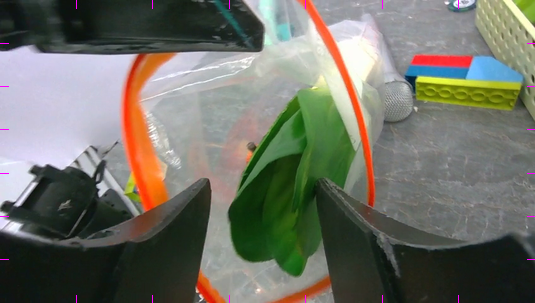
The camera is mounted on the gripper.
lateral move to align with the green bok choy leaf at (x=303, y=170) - Right by 2.0cm
